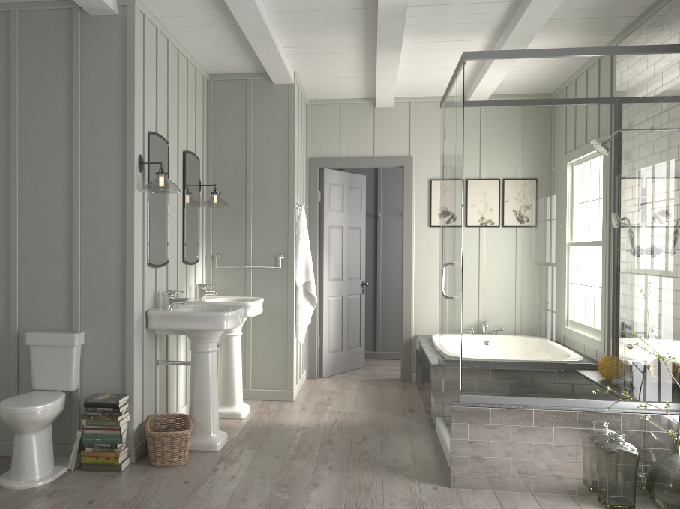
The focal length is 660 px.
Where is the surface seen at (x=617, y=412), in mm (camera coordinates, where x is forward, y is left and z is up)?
(3600, -1436, -827)

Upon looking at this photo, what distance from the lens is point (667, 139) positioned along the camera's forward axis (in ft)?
11.9

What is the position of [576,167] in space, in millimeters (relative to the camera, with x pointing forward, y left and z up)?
(3644, -1247, 462)

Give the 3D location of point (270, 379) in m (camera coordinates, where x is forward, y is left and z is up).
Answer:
(5.60, 0.59, -1.07)

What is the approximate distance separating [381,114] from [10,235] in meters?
3.81

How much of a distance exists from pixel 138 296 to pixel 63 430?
94cm

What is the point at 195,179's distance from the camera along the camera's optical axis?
5.17m

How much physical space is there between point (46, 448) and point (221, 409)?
1593mm

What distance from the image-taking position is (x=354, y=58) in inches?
204

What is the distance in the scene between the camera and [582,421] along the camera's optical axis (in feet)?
11.8

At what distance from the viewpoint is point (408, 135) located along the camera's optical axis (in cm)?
655

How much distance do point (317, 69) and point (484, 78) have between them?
2159mm

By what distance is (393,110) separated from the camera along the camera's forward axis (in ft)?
21.5

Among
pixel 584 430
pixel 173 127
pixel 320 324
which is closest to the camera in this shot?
pixel 584 430

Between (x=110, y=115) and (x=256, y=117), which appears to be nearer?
(x=110, y=115)

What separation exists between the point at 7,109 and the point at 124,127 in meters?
0.76

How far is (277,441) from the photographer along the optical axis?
4.41 meters

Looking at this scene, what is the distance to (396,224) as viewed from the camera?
7867mm

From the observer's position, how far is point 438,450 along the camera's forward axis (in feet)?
14.2

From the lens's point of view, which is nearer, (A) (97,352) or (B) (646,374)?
(B) (646,374)

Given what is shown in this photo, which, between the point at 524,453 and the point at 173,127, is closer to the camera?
the point at 524,453

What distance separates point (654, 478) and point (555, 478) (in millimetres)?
475

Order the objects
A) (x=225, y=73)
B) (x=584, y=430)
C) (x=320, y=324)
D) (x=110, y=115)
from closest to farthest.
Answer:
(x=584, y=430)
(x=110, y=115)
(x=225, y=73)
(x=320, y=324)
